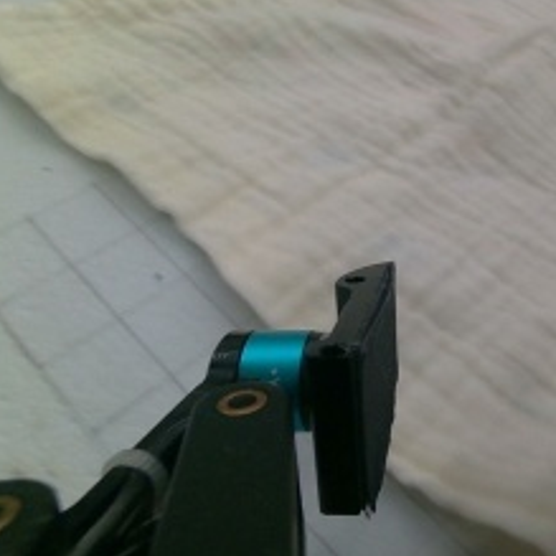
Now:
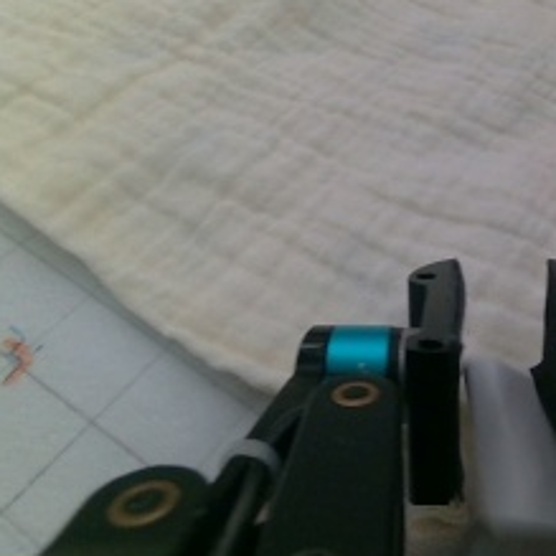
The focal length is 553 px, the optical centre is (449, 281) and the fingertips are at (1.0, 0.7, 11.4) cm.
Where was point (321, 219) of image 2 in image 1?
[498, 347]
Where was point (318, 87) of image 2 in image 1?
[499, 213]
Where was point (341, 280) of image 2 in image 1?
[515, 413]
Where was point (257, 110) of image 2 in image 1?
[446, 227]
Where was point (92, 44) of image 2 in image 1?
[304, 145]
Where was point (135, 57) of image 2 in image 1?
[340, 161]
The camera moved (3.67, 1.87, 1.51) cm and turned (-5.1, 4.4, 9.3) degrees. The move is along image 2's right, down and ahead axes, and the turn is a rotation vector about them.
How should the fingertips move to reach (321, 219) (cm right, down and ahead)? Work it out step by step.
In image 1: (498, 347)
Lens distortion: small
With the camera's turn undone = (498, 347) rotated by (5.1, -4.4, -9.3) degrees = (461, 292)
Disparity in x = 461 - 321 = 140 px
Pixels from centre = 461 - 449 = 12 px
Depth = (focal length * move right - pixels from centre * move ahead) / disparity = (553 * 3.67 - 12 * 1.51) / 140 = (2029.51 - 18.12) / 140 = 2011.39 / 140 = 14.4 cm
Right of the camera = (x - centre x) * depth / focal length = (321 - 449) * 14.4 / 553 = -3.3 cm
Down from the camera = (y - centre y) * depth / focal length = (219 - 281) * 14.4 / 553 = -1.6 cm
From the fingertips = (right, down, depth) - fingertips = (-3.3, -1.6, 14.4) - (1.0, 0.7, 11.4) = (-4.3, -2.3, 3.0) cm
Between the fingers? no
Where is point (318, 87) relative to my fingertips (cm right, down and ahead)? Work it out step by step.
In image 1: (499, 213)
Lens distortion: small
With the camera's turn undone = (499, 213) rotated by (5.1, -4.4, -9.3) degrees = (441, 159)
Disparity in x = 441 - 318 = 123 px
Pixels from centre = 441 - 449 = -8 px
Depth = (focal length * move right - pixels from centre * move ahead) / disparity = (553 * 3.67 - (-8) * 1.51) / 123 = (2029.51 - (-12.08)) / 123 = 2041.59 / 123 = 16.6 cm
Right of the camera = (x - centre x) * depth / focal length = (318 - 449) * 16.6 / 553 = -3.9 cm
Down from the camera = (y - centre y) * depth / focal length = (87 - 281) * 16.6 / 553 = -5.8 cm
From the fingertips = (right, down, depth) - fingertips = (-3.9, -5.8, 16.6) - (1.0, 0.7, 11.4) = (-4.9, -6.5, 5.2) cm
Between the fingers? no
